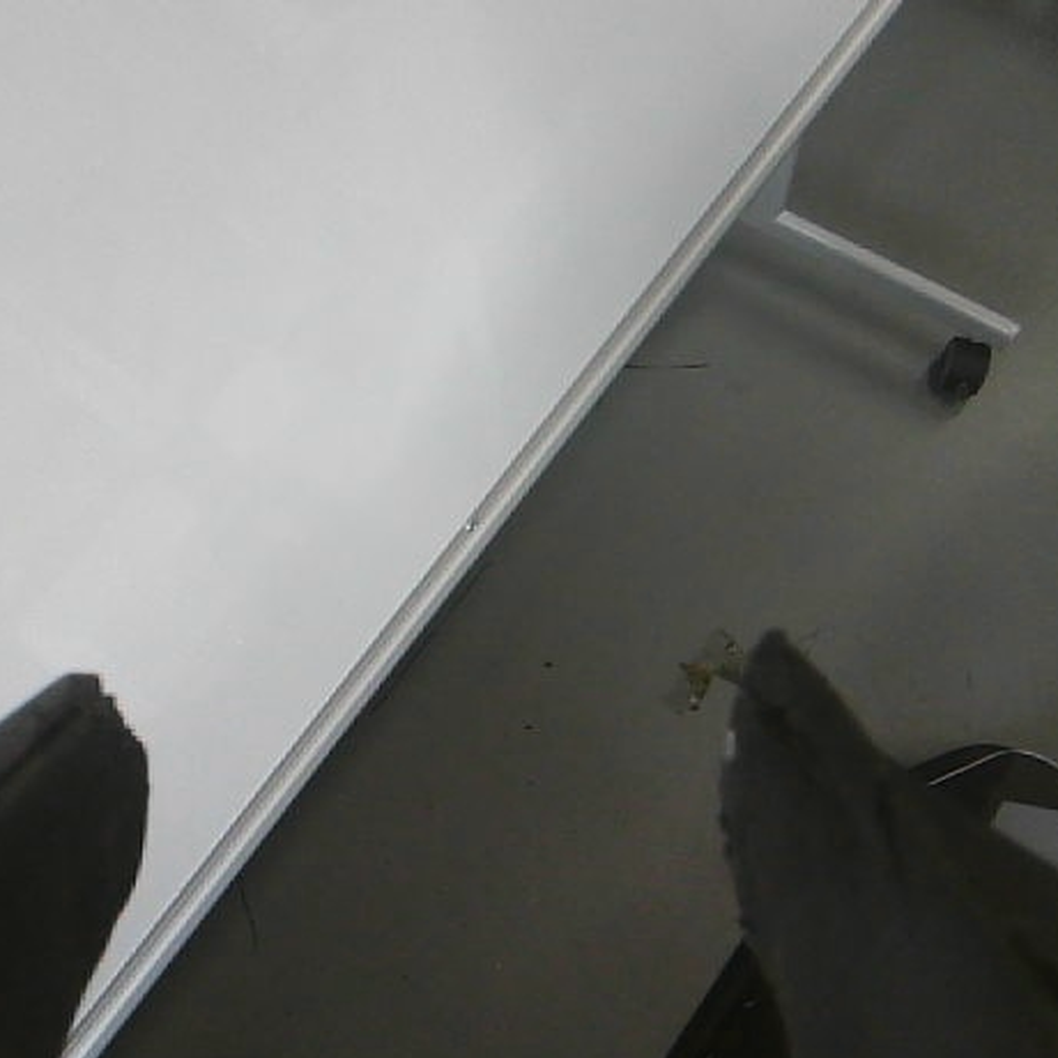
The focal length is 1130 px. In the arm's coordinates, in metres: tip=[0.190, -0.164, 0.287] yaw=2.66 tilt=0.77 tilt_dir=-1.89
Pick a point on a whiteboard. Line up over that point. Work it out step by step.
Whiteboard: at (136, 334)
Where the gripper would land: (563, 965)
Offset right in the image ≈ -0.124 m
Offset up in the image ≈ 0.178 m
Image right, in the arm's axes = (cos(yaw), sin(yaw)) = (cos(2.66), sin(2.66)) = (-0.886, 0.463)
Image up, in the arm's axes = (-sin(yaw), cos(yaw)) = (-0.463, -0.886)
Move = offset right * image right + offset up * image up = -0.124 * (-0.886, 0.463) + 0.178 * (-0.463, -0.886) = (0.027, -0.215) m
Goal = tip + move = (0.190, -0.164) + (0.027, -0.215) = (0.217, -0.379) m
Length of the move = sqrt(0.027^2 + (-0.215)^2) = 0.217 m
Lined up already (within 0.02 m)? 0.217 >= 0.02, so no
